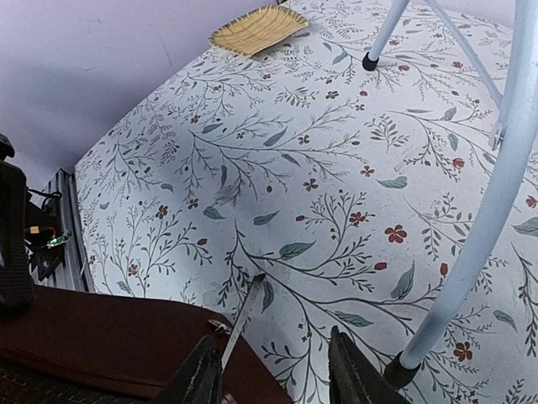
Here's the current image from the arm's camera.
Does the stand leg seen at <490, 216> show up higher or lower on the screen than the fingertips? higher
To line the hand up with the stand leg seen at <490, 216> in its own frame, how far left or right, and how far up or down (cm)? right by 8.4 cm, up by 4.4 cm
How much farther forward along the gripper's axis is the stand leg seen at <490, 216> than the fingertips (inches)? 0.6 in
